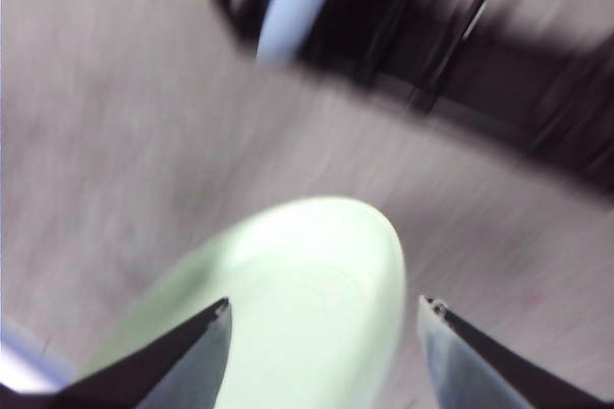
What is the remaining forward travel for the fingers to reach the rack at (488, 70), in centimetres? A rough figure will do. 35 cm more.
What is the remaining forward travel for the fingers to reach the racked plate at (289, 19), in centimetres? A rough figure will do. 26 cm more.
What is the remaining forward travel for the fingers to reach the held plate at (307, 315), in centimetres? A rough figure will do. 13 cm more.
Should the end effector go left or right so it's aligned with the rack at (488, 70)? Hmm, right.
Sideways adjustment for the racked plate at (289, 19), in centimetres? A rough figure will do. 3 cm left.
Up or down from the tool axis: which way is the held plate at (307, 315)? Move down.
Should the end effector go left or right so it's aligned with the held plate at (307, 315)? Going by the photo, left.
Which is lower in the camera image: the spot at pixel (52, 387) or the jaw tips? In the camera image, the spot at pixel (52, 387) appears lower than the jaw tips.
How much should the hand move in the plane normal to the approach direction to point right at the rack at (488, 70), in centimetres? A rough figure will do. Move 14 cm right and 5 cm up.
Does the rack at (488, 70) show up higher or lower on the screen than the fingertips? In the frame, the rack at (488, 70) appears higher than the fingertips.
